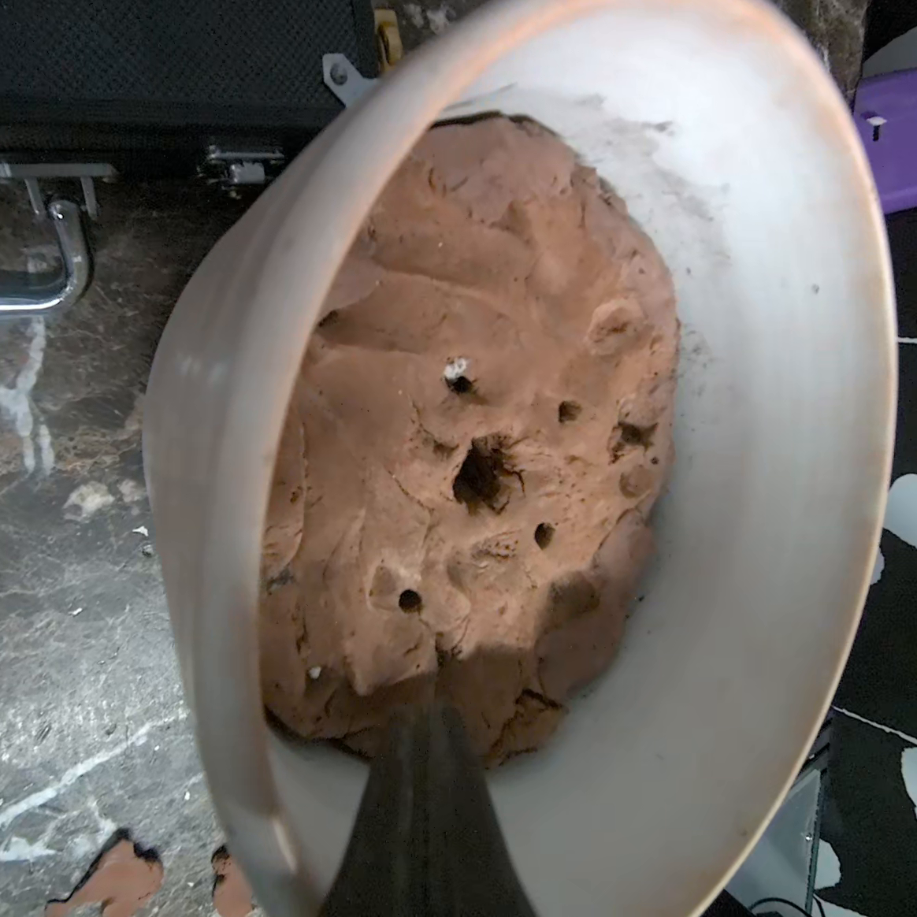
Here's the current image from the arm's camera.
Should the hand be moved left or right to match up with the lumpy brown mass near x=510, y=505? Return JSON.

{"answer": "right"}

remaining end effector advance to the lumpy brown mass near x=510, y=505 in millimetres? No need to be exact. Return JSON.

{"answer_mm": 51}

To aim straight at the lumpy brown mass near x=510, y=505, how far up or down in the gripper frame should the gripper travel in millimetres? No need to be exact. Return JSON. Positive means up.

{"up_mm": 11}

